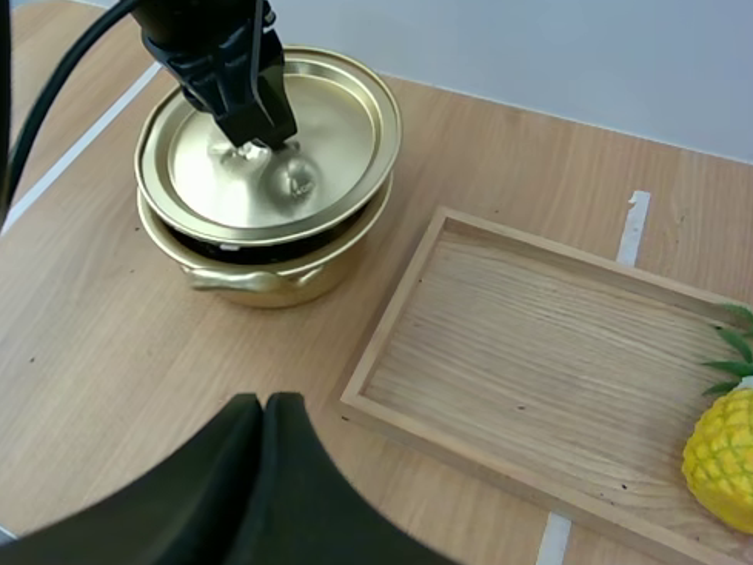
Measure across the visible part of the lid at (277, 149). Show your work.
Physical size: about 16.6 cm
Edges: (145, 199), (396, 105)
Size in pixels = sqrt((396 - 145)^2 + (199 - 105)^2) = 268 px
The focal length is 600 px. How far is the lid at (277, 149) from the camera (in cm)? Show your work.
Distance from the camera = focal length * physical size / size in pixels = 600 * 16.6 / 268 = 37.2 cm
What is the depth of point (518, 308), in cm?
38.4
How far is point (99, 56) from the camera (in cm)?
59.7
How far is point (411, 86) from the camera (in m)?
0.53
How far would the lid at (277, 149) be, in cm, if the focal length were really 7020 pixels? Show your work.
Distance from the camera = focal length * physical size / size in pixels = 7020 * 16.6 / 268 = 434.8 cm
